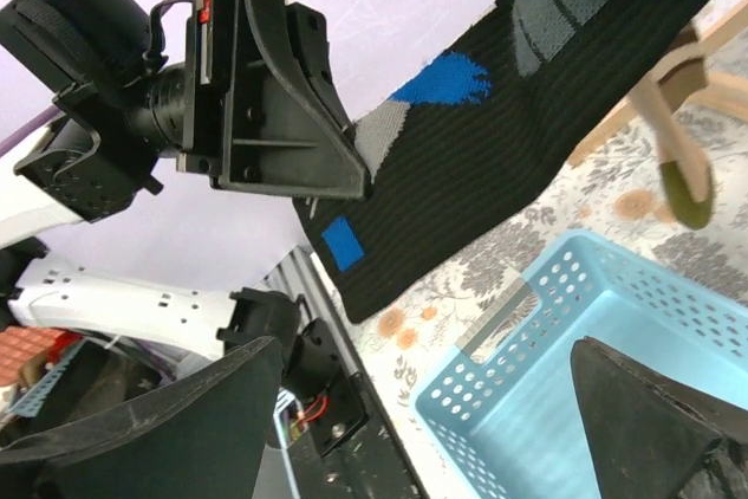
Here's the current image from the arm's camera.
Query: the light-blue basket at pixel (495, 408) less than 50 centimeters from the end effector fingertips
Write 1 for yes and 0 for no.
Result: 1
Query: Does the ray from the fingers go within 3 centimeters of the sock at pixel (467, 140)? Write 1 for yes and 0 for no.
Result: 1
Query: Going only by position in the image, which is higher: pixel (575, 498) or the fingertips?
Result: the fingertips
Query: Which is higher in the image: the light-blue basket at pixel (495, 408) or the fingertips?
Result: the fingertips
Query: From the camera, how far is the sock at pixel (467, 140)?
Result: 20.6 centimeters
